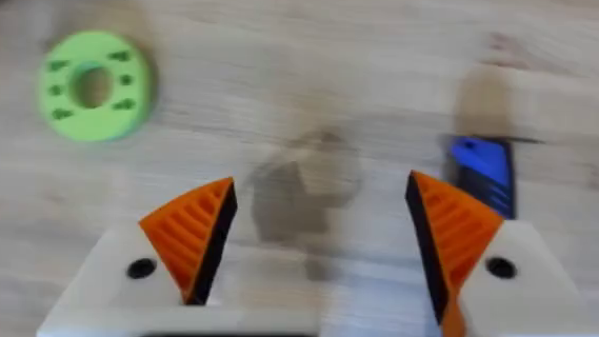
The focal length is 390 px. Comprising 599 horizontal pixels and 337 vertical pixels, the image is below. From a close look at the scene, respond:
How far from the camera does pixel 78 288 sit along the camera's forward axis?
0.445ft

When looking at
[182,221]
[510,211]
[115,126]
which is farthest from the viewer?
[115,126]

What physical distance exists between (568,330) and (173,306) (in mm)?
128

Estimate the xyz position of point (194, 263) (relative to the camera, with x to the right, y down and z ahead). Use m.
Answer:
(-0.041, 0.037, 0.151)

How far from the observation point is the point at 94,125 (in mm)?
316

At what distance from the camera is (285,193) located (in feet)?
1.081

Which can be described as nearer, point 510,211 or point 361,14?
point 510,211

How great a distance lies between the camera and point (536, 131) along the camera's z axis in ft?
1.041

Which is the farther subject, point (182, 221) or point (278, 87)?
point (278, 87)

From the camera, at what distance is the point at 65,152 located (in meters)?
0.338

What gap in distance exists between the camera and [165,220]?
0.172m

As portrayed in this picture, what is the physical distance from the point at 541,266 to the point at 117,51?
0.320m

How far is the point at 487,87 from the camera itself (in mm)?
317

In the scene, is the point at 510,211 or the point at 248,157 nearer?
the point at 510,211

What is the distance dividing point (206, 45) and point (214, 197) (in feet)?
0.625

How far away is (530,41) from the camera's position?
31.4cm

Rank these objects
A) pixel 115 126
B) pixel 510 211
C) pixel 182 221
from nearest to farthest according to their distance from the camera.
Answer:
pixel 182 221
pixel 510 211
pixel 115 126

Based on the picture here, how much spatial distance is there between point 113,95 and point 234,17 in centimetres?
11.8

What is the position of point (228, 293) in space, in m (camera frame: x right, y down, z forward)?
(-0.061, 0.108, 0.335)

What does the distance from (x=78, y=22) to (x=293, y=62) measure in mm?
188

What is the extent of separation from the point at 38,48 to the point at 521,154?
1.385 feet

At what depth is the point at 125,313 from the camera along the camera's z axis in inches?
4.76

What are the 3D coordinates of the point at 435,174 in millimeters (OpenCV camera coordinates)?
(115, 5, 323)
